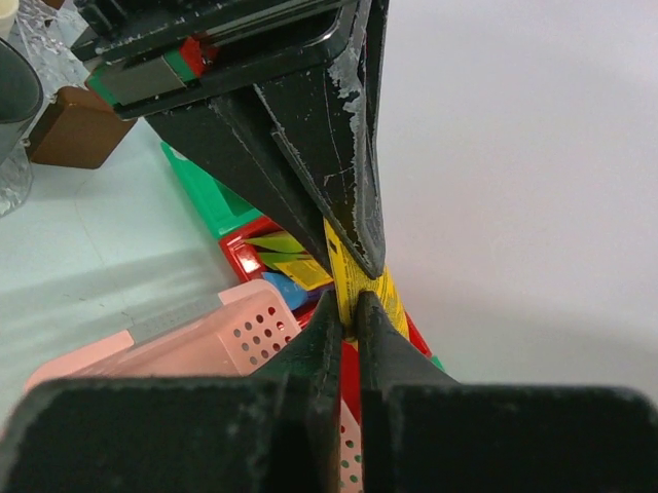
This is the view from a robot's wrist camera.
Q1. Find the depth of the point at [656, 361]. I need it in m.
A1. 0.518 m.

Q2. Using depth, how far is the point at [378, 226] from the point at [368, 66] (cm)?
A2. 5.0 cm.

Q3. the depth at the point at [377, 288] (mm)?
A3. 160 mm.

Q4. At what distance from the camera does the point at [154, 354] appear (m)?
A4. 0.356 m.

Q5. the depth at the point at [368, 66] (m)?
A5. 0.133 m.

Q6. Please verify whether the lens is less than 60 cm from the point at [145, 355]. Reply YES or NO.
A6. YES.

